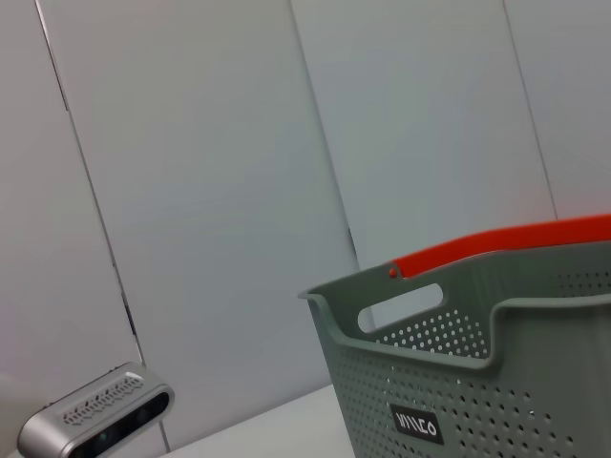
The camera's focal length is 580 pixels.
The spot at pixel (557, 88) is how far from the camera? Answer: 57.0 centimeters or so.
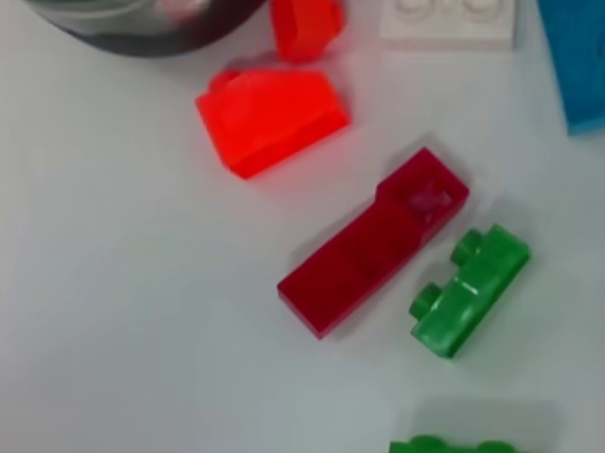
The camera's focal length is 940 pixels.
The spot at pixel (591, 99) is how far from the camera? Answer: 20.9 centimeters or so.
